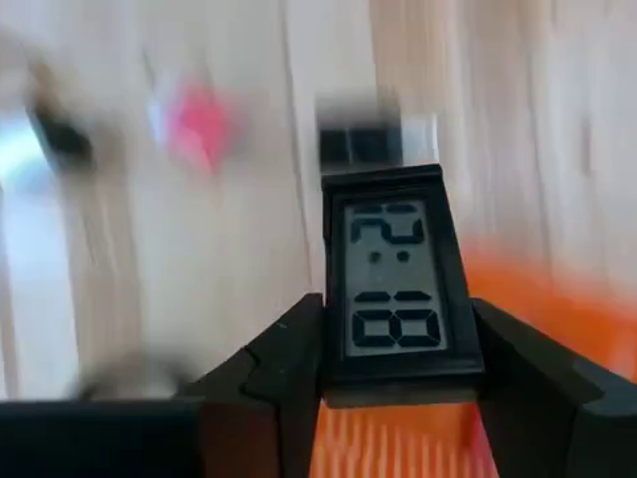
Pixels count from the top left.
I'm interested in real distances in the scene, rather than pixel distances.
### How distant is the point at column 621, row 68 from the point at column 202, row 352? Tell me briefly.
Around 26 cm.

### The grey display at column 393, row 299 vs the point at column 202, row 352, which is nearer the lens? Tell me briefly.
The grey display at column 393, row 299.

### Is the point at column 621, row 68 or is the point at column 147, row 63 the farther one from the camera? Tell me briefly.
Looks like the point at column 147, row 63.

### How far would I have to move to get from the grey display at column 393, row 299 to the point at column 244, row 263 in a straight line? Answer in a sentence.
My estimate is 15 cm.

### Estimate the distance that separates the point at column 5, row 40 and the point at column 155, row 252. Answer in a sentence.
I get 15 cm.

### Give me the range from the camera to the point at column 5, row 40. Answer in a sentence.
It's 25 cm away.

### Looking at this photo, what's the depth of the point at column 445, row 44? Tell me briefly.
About 22 cm.

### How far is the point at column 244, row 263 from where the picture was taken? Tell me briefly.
Roughly 23 cm.

